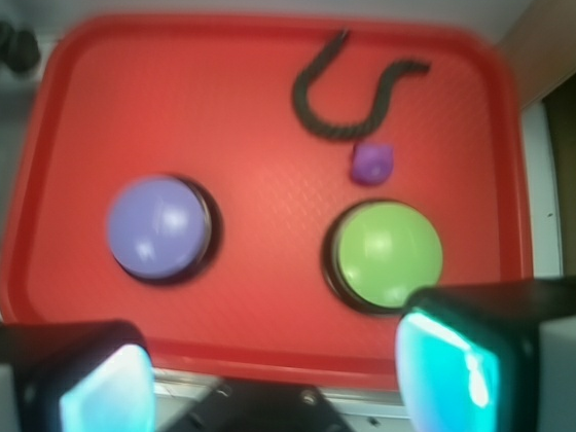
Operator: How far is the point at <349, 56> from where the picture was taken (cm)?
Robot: 30.0 centimeters
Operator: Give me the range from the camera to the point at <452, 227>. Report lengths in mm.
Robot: 272 millimeters
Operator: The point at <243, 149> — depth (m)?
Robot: 0.277 meters
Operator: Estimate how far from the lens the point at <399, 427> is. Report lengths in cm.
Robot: 24.6 centimeters
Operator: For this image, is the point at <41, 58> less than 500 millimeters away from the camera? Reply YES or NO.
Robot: YES
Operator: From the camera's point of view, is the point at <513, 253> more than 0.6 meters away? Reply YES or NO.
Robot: NO
